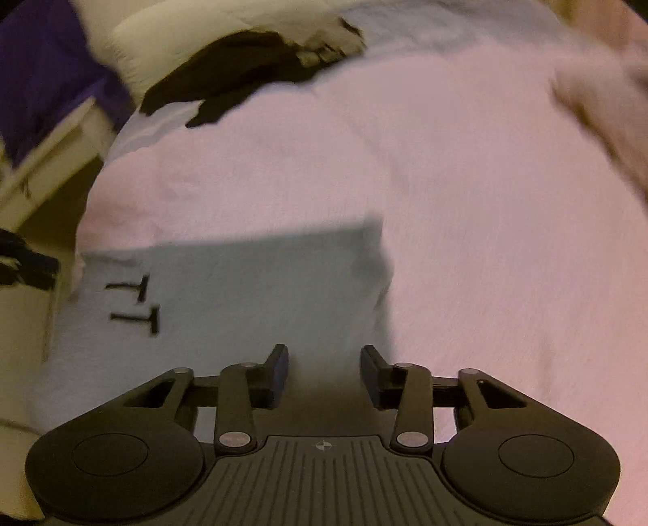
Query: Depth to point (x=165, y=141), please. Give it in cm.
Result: around 35.0 cm
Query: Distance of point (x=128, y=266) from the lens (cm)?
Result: around 23.0 cm
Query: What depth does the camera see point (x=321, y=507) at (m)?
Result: around 0.041 m
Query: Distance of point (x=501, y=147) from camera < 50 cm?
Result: yes
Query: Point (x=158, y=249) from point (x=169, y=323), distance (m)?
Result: around 0.080 m
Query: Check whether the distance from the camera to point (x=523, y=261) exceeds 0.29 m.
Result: no
